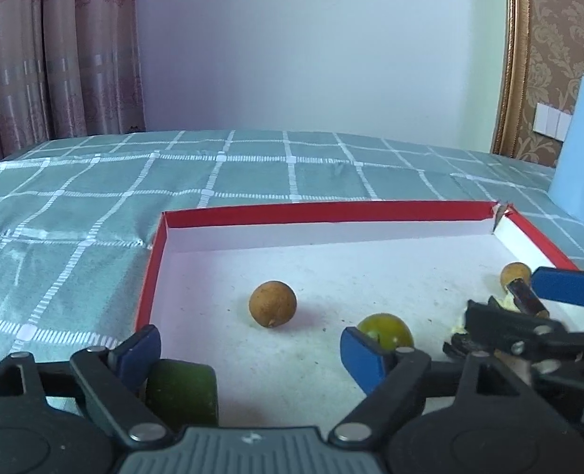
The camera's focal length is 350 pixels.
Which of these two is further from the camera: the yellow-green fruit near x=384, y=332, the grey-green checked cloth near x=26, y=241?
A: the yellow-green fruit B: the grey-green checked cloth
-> B
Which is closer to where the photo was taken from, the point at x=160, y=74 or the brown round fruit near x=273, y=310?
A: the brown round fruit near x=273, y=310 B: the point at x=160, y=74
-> A
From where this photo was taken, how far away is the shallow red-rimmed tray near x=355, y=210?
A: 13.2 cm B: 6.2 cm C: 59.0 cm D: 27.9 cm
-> D
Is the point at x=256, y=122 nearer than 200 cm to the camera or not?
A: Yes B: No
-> A
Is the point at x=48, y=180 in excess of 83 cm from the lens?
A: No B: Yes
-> A
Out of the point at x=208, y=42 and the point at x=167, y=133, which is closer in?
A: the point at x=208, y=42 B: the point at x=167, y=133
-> B
